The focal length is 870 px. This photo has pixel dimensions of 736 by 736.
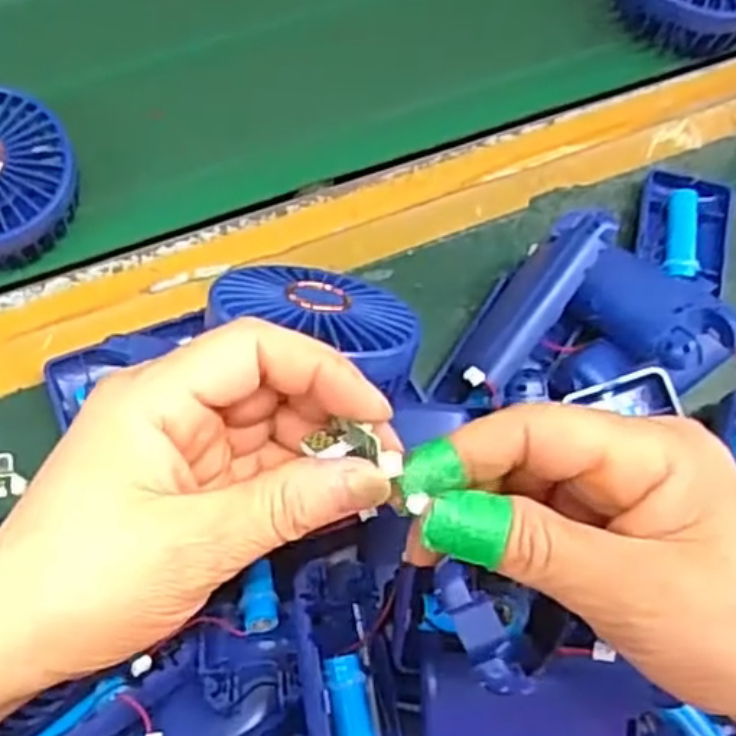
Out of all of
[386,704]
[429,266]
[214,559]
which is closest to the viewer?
[214,559]

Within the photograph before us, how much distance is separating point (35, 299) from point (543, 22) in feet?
1.07

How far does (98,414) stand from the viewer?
227 mm

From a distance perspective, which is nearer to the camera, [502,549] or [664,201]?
[502,549]

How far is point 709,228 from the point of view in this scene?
46.6 centimetres

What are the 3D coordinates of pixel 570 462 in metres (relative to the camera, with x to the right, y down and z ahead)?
(0.056, 0.027, 0.250)

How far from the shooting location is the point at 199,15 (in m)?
0.50

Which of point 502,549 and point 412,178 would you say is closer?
point 502,549

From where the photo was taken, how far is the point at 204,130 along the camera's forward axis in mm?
475

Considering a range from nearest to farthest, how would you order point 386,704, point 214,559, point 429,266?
point 214,559
point 386,704
point 429,266

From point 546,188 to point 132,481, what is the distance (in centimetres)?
31.6

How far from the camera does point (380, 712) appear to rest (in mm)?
337

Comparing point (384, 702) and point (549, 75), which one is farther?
point (549, 75)

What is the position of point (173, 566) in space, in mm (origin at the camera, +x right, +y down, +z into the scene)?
(-50, 51, 219)

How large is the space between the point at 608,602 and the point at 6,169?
330 millimetres

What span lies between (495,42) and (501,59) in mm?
12

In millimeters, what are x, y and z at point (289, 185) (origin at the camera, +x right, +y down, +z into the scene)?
(-43, -97, 470)

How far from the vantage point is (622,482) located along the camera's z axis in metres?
0.25

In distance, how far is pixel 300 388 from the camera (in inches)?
9.85

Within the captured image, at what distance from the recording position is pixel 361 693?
1.065ft

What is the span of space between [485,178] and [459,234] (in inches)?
1.37

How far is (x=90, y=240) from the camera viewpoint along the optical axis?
437 millimetres

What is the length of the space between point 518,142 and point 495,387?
0.16 meters
